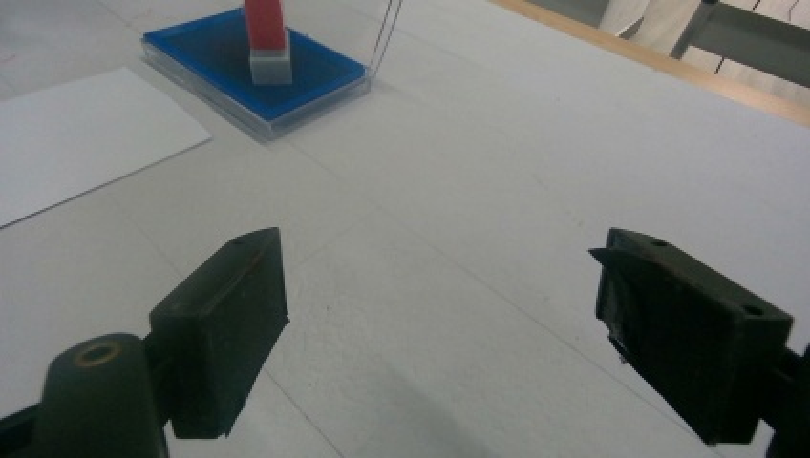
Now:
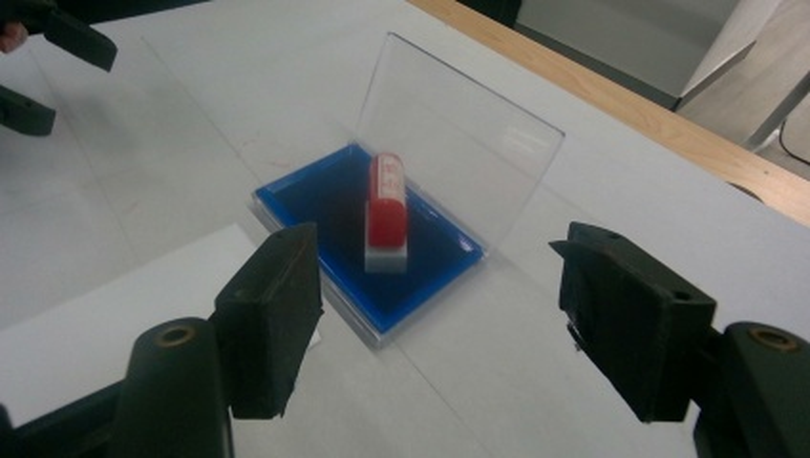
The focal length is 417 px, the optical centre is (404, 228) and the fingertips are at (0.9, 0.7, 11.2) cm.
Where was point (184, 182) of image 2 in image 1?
[69, 42]
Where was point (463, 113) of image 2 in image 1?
out of view
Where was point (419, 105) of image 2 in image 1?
out of view
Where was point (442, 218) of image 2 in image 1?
[327, 50]
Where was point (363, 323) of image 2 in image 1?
[251, 115]
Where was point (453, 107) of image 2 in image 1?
out of view
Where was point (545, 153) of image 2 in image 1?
out of view
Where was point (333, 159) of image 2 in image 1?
[225, 17]
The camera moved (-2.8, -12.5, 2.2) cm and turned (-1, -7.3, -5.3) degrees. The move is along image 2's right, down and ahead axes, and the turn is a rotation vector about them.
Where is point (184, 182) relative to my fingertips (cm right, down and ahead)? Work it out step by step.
In image 1: (69, 42)
Lens distortion: small
Without the rotation = (69, 42) rotated by (1, 7.3, 5.3) degrees = (163, 24)
Shift in y = 24 - 182 = -158 px
Pixels from centre = 24 - 228 = -204 px
Depth = (focal length * move down - pixels from centre * move ahead) / shift = (417 * (-12.5) - (-204) * 2.2) / (-158) = (-5212.5 - (-448.8)) / (-158) = -4763.7 / (-158) = 30.1 cm
Right of the camera = (x - centre x) * depth / focal length = (184 - 404) * 30.1 / 417 = -15.9 cm
Down from the camera = (y - centre y) * depth / focal length = (182 - 228) * 30.1 / 417 = -3.3 cm
Offset = (right, down, depth) - fingertips = (-15.9, -3.3, 30.1) - (0.9, 0.7, 11.2) = (-16.8, -4.0, 18.9) cm
Is that point where the fingertips would close? no
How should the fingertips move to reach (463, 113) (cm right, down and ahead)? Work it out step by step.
In image 1: out of view, so can't triangulate
Estimated depth ~ 25.9 cm
Right of the camera = (x - centre x) * depth / focal length = (463 - 404) * 25.9 / 417 = 3.7 cm
Down from the camera = (y - centre y) * depth / focal length = (113 - 228) * 25.9 / 417 = -7.1 cm
Offset = (right, down, depth) - fingertips = (3.7, -7.1, 25.9) - (0.9, 0.7, 11.2) = (2.8, -7.8, 14.7) cm
Is that point where the fingertips would close? no
